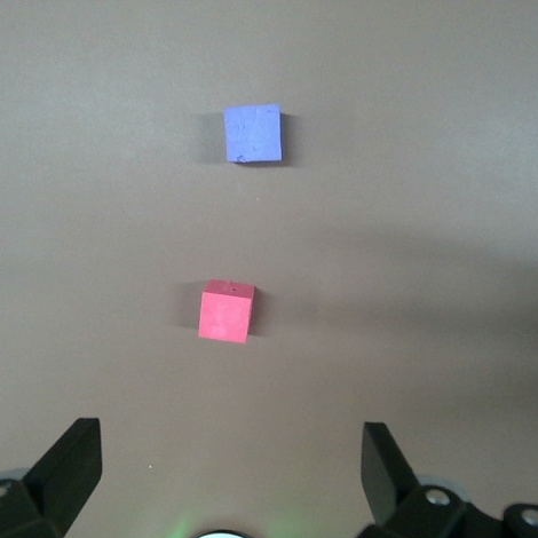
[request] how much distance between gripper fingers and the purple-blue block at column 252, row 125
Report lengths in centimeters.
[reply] Roughly 39.9cm.
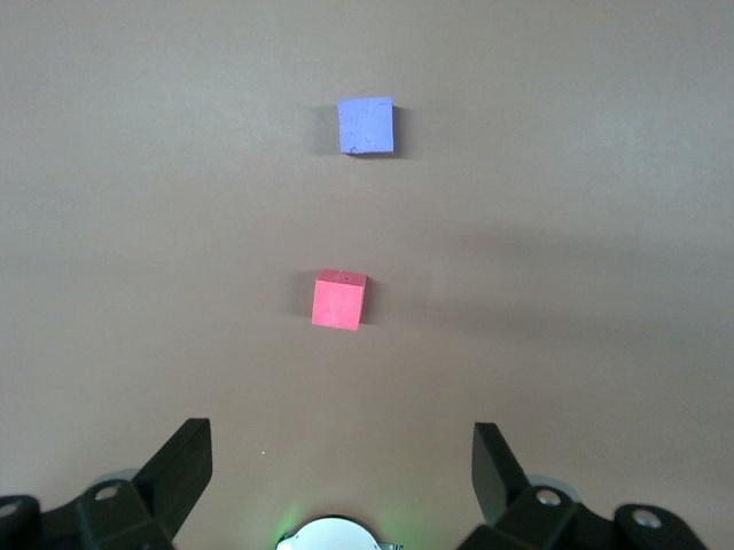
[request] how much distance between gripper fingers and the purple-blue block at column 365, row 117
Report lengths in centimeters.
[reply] Roughly 41.9cm.
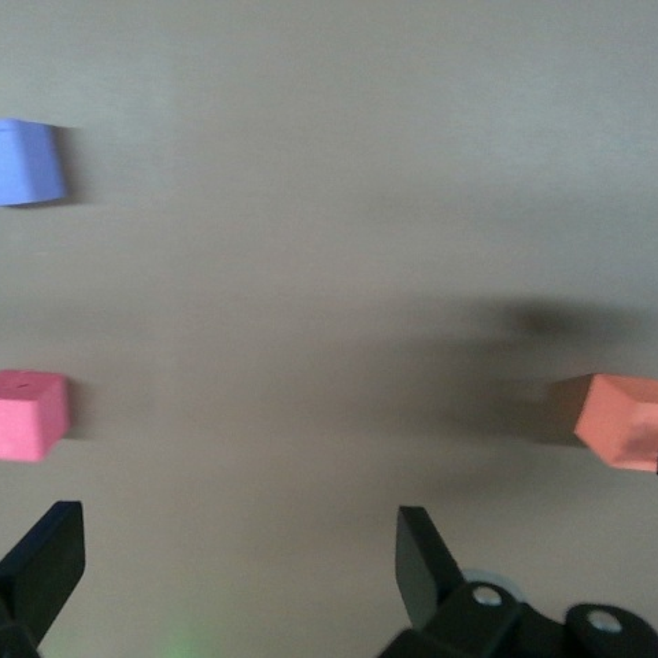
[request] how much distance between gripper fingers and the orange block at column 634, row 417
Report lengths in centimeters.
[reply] Roughly 41.1cm.
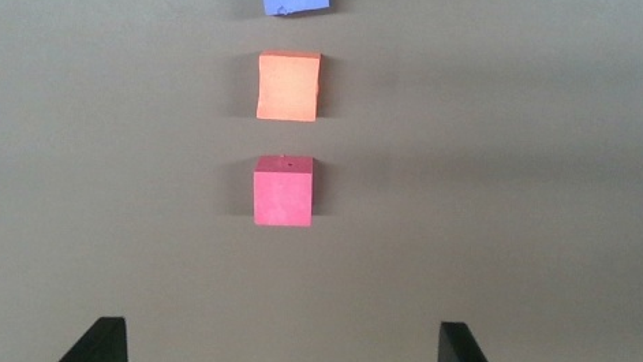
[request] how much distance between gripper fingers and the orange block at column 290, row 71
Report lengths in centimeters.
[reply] Roughly 38.2cm.
